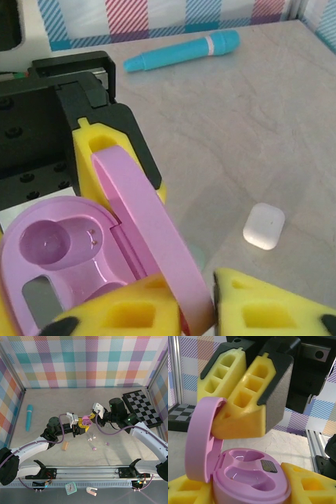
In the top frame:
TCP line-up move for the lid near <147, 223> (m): left by 0.012 and up by 0.029
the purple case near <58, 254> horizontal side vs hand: left
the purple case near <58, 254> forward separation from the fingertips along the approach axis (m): 0.011
